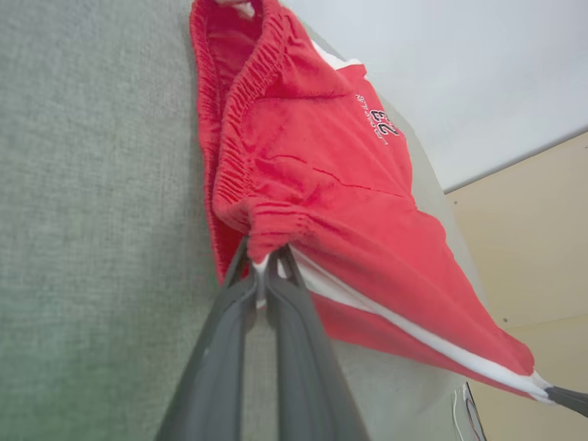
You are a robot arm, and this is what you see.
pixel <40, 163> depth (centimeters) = 9.0
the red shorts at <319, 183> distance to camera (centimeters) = 17.9
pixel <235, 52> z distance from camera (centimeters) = 18.2
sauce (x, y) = Sauce not visible.
